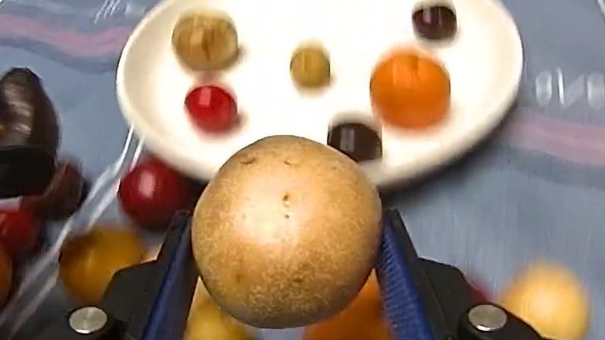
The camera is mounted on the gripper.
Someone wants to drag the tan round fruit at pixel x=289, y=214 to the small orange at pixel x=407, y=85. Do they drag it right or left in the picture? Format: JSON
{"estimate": "right"}
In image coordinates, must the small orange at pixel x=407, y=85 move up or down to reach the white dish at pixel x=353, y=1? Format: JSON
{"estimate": "up"}
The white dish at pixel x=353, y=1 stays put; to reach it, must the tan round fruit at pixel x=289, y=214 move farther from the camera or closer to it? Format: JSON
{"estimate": "farther"}
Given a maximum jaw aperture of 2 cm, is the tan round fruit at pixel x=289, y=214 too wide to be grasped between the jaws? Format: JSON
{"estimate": true}
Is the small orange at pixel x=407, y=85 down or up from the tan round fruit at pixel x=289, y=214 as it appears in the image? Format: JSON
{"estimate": "up"}
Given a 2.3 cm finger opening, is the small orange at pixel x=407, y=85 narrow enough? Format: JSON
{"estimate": false}
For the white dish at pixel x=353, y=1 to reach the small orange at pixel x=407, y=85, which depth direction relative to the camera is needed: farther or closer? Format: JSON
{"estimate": "closer"}
